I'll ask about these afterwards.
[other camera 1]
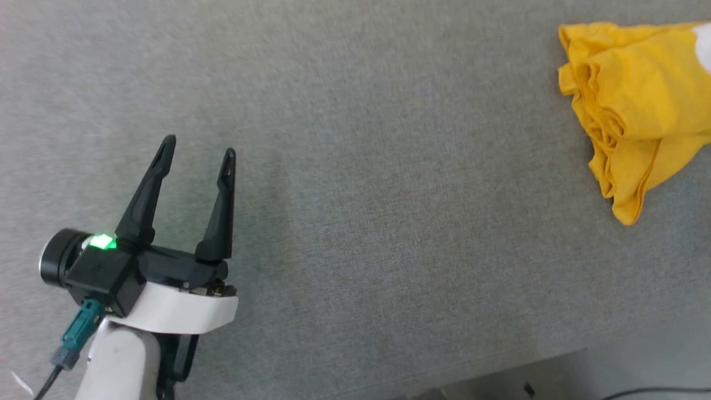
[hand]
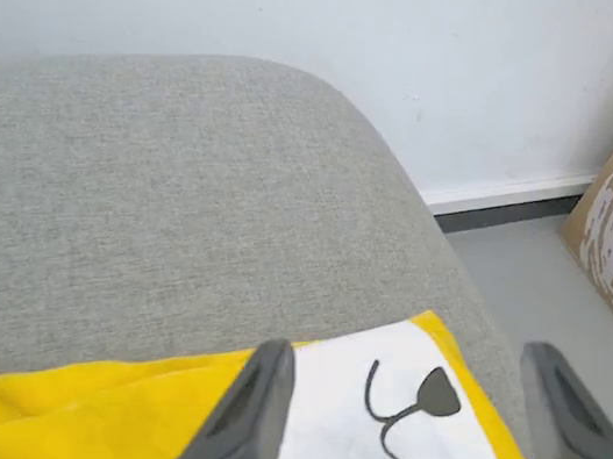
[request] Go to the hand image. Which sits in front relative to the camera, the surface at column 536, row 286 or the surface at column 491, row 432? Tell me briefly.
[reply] The surface at column 491, row 432, it seems.
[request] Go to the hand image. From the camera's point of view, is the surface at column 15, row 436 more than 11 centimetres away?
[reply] yes
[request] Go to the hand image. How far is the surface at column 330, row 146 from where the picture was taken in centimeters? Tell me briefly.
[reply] It's 34.2 centimetres away.
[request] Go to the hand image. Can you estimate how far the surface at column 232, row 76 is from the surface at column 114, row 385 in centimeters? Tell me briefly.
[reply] My estimate is 23.2 centimetres.
